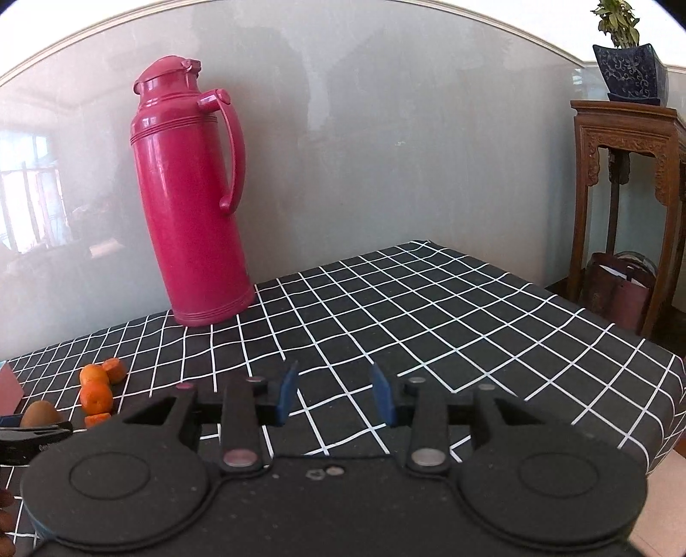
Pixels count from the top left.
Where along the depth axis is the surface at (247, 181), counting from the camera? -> 48.3 cm
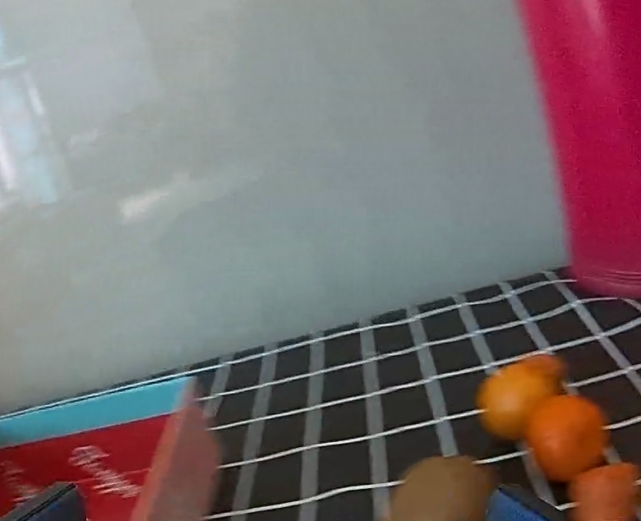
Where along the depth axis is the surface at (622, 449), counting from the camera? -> 26.7 cm
